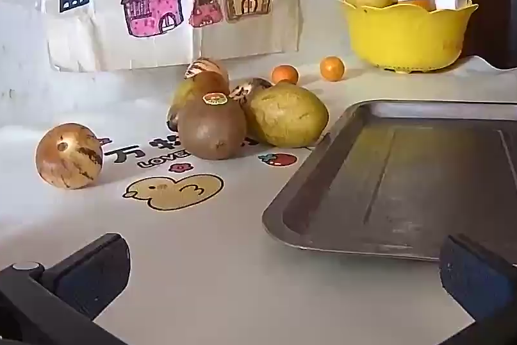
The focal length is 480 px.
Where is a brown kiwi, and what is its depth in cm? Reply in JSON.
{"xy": [212, 128], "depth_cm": 37.5}
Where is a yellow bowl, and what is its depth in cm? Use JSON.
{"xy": [407, 34], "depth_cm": 62.9}
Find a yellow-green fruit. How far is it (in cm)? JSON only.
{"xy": [287, 115], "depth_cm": 39.1}
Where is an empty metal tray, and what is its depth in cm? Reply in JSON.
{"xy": [439, 181], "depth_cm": 33.1}
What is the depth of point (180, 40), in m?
0.584
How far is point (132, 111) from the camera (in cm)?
52.1
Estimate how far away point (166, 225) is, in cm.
28.8
